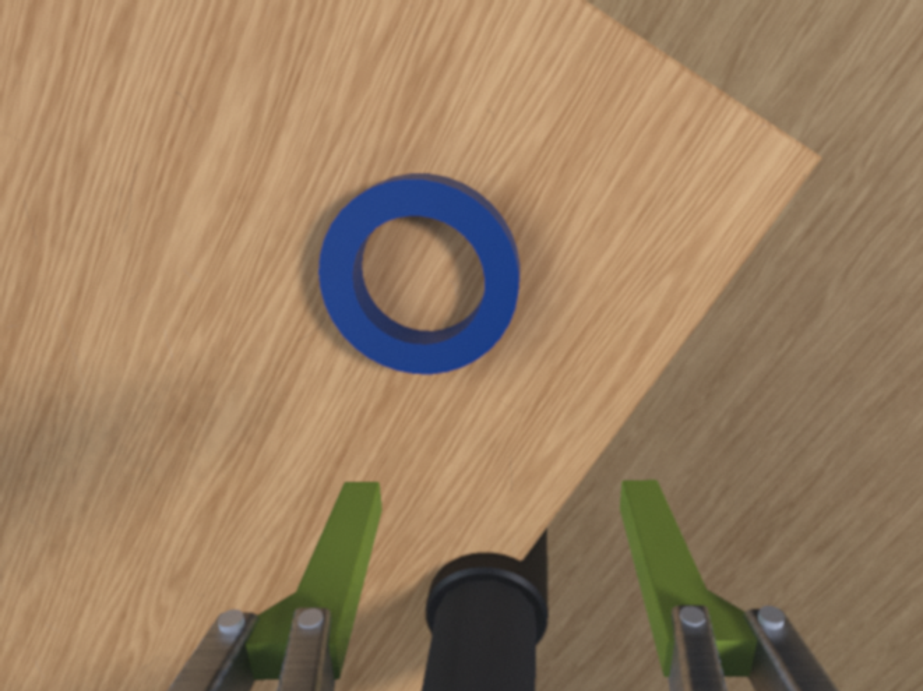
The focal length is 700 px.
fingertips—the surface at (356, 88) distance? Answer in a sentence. The distance from the fingertips to the surface at (356, 88) is 28.5cm.
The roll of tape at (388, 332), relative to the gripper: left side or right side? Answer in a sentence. In the photo, the roll of tape is found to the left of the gripper.
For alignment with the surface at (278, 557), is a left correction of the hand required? Yes.
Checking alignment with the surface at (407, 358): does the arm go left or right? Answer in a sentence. In this image, the surface at (407, 358) sits on the gripper's left.
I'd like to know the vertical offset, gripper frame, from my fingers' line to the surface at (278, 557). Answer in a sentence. To bring the jaws onto the surface at (278, 557) vertically in the wrist view, the gripper should travel 23.6cm down.
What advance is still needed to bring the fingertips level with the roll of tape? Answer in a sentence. The roll of tape lies ahead of the gripper tips, along the gripper axis, by 23.7cm.
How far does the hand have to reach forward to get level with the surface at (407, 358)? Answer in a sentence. For the fingertips to be even with the surface at (407, 358), the arm must advance 23.3cm.
